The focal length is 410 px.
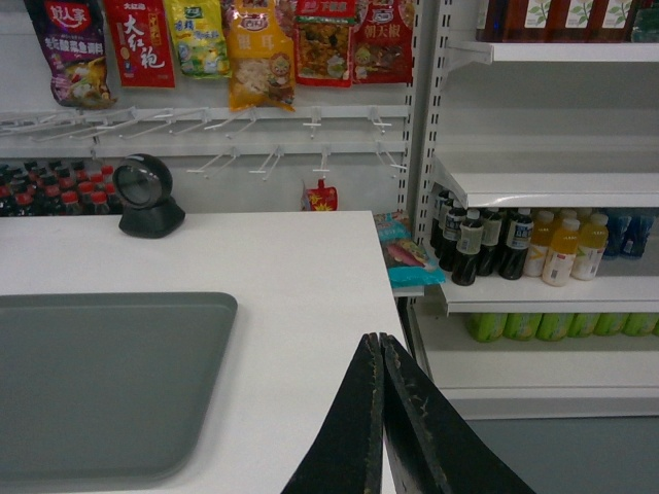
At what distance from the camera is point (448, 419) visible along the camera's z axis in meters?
0.072

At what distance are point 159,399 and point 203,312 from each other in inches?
5.38

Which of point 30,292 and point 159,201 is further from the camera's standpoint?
point 159,201

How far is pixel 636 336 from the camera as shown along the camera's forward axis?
131.2cm

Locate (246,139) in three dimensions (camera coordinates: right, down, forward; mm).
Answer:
(-252, -321, 1143)

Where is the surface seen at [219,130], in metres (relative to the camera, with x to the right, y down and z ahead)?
(-0.321, -0.342, 1.128)

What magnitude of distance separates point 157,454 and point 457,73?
1091mm

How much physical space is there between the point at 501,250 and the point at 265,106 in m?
0.733

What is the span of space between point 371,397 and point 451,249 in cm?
107.6

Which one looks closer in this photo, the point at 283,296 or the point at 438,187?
the point at 283,296

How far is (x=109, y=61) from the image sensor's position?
102.2cm

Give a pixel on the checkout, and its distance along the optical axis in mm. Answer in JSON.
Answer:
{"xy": [299, 298], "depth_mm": 553}

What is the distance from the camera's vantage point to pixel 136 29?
972mm

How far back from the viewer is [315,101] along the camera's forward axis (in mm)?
1101

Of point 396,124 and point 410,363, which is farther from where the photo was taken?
point 396,124

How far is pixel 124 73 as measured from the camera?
1.023m

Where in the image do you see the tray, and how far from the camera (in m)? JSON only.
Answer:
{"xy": [103, 381], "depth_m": 0.420}

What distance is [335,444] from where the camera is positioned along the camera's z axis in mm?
67

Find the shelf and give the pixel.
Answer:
(546, 185)

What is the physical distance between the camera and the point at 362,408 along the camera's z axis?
0.075 meters
